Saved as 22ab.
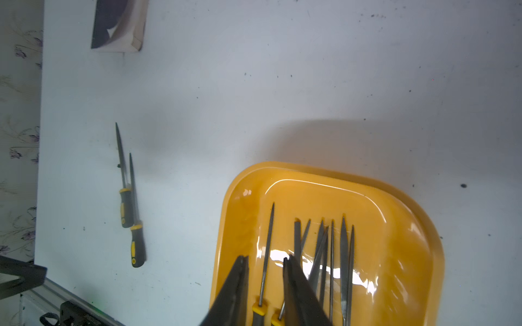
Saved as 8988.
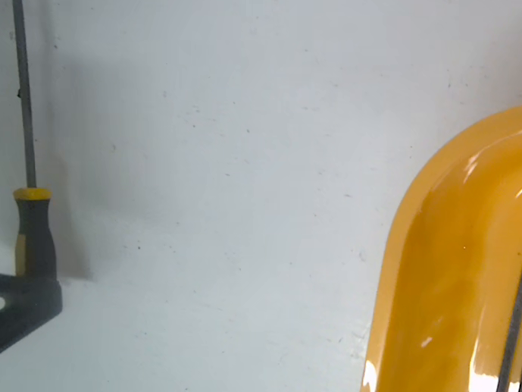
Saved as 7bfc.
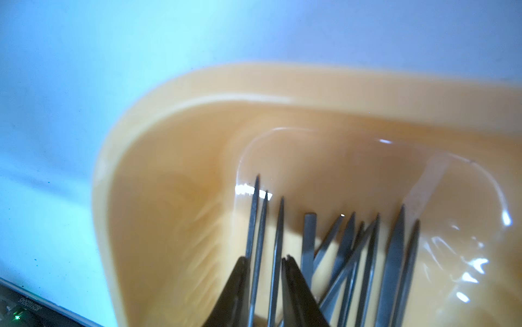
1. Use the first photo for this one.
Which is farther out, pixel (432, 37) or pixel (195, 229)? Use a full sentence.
Of pixel (432, 37) and pixel (195, 229), the camera is farther from pixel (195, 229).
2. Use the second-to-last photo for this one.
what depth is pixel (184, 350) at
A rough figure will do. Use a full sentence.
Pixel (184, 350) has a depth from the camera of 11 in.
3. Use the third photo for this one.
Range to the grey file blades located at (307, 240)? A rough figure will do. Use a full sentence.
From the lens, the grey file blades located at (307, 240) is about 4 in away.
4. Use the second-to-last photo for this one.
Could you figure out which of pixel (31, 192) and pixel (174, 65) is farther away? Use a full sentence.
Measured from the camera, the farther of pixel (31, 192) and pixel (174, 65) is pixel (31, 192).
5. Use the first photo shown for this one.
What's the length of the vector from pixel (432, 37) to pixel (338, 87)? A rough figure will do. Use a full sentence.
Taking depth into account, pixel (432, 37) and pixel (338, 87) are 3 in apart.
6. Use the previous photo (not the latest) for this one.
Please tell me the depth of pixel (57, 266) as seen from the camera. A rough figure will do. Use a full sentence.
The camera sees pixel (57, 266) at a depth of 13 in.
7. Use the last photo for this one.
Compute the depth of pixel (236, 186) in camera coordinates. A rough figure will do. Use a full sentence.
Looking through the camera, pixel (236, 186) is about 4 in away.
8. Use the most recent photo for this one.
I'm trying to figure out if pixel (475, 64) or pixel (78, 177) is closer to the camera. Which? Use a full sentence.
In the depth comparison of pixel (475, 64) and pixel (78, 177), the closer one is pixel (475, 64).
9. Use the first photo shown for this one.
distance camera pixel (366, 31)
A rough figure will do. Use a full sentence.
The depth of pixel (366, 31) is 7 in.
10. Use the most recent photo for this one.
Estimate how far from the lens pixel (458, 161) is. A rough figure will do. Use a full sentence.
Pixel (458, 161) has a depth from the camera of 3 in.
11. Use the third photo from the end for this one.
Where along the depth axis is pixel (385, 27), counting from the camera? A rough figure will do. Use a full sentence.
Pixel (385, 27) appears at a camera distance of 7 in.
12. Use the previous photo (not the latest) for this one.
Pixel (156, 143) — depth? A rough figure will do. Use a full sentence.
Pixel (156, 143) has a depth from the camera of 11 in.
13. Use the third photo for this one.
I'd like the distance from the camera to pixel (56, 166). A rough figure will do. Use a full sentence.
Looking through the camera, pixel (56, 166) is about 6 in away.
